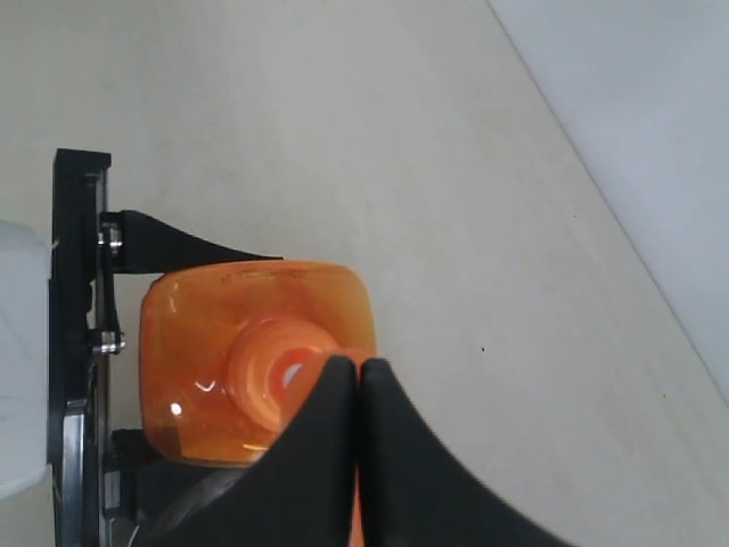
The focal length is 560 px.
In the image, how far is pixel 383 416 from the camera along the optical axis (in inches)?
3.60

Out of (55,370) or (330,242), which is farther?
(330,242)

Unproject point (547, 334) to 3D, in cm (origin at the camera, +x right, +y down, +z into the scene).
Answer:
(15.1, 6.9, 46.1)

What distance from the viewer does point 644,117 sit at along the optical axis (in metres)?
0.499

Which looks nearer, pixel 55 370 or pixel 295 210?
pixel 55 370

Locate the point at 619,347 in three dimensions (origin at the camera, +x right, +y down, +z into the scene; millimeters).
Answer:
(212, 80, 467)

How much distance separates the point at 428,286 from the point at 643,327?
0.614ft

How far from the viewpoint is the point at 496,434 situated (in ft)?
1.362

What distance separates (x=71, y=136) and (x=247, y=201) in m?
0.155

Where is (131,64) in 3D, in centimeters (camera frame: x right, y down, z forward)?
(-21.0, -17.0, 51.6)

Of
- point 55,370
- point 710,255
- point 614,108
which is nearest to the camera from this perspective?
point 55,370

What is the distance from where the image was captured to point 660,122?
48.7cm

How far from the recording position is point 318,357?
0.731 feet

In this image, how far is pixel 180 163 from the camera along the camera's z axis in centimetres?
47.5

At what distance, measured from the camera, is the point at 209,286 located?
23.8 centimetres

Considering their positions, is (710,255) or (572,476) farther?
(710,255)

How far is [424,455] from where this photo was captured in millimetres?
80

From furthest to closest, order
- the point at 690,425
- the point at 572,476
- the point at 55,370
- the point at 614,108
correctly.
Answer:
the point at 614,108
the point at 690,425
the point at 572,476
the point at 55,370

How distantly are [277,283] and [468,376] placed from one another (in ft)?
0.781

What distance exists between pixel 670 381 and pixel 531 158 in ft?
0.757

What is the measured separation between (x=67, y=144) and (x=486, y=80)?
1.320 ft

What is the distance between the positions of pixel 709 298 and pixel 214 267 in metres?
0.449

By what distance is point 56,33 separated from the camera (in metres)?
0.519
